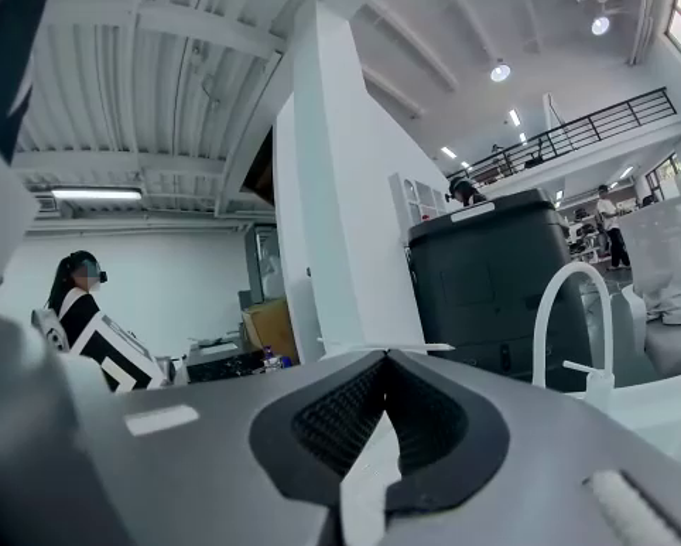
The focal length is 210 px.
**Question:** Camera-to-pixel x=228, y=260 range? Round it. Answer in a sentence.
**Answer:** From where the picture was taken, pixel x=228, y=260 is about 3.9 meters away.

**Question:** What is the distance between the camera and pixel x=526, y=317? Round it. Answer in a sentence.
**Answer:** In this image, the depth of pixel x=526, y=317 is roughly 0.5 meters.

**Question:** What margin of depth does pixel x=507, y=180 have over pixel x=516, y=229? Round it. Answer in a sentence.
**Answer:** Measured from the camera, pixel x=507, y=180 sits behind pixel x=516, y=229 by 3.5 meters.

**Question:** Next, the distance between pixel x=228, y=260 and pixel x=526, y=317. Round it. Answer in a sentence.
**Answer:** The distance from pixel x=228, y=260 to pixel x=526, y=317 is 4.3 meters.

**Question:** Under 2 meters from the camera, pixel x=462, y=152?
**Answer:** no

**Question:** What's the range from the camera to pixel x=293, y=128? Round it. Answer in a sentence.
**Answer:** From the lens, pixel x=293, y=128 is about 1.6 meters away.

